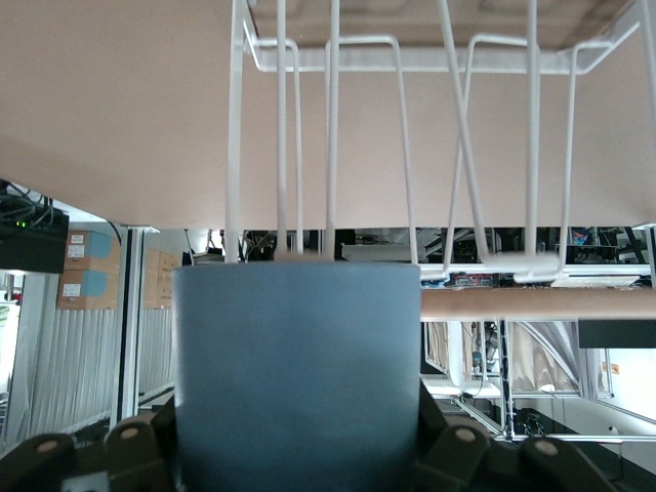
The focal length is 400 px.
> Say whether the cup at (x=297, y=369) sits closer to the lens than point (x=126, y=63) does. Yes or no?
yes
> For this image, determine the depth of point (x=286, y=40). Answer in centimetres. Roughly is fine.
around 25 cm
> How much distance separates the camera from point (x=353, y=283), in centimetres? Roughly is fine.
around 10 cm
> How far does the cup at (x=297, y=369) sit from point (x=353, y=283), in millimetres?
around 25 mm
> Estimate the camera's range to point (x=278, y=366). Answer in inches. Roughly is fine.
around 4 in
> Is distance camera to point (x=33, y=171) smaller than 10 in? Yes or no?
no
